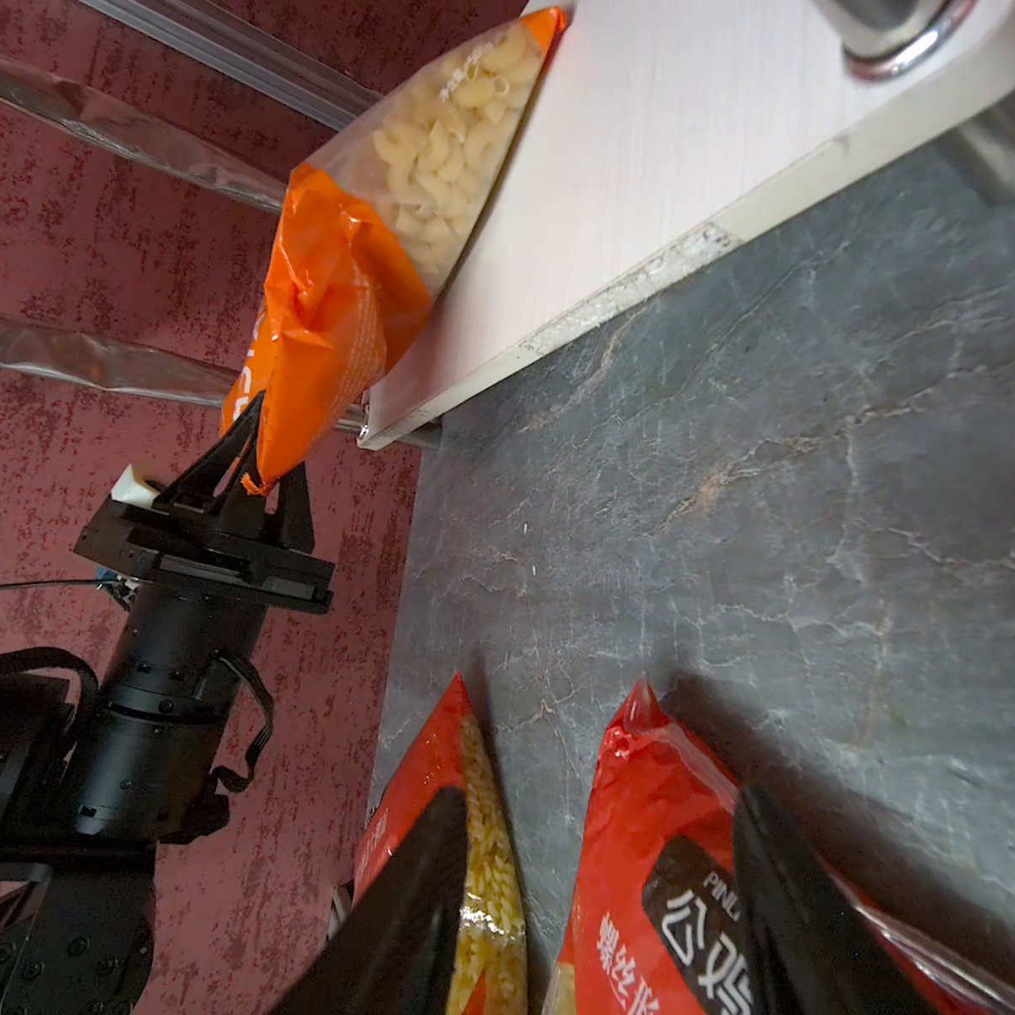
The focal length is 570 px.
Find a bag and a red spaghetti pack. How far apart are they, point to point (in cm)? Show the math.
Bag: at (389, 192), depth ≈ 29.8 cm
Red spaghetti pack: at (654, 946), depth ≈ 16.0 cm
Offset across the image ≈ 29.4 cm
Depth offset = 29.8 - 16.0 = 13.8 cm
Straight-line distance = sqrt(offset across the image^2 + depth offset^2) = sqrt(29.4^2 + 13.8^2) = 32.5 cm
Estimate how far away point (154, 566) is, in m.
0.248
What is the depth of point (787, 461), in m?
0.203
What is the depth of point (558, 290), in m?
0.228
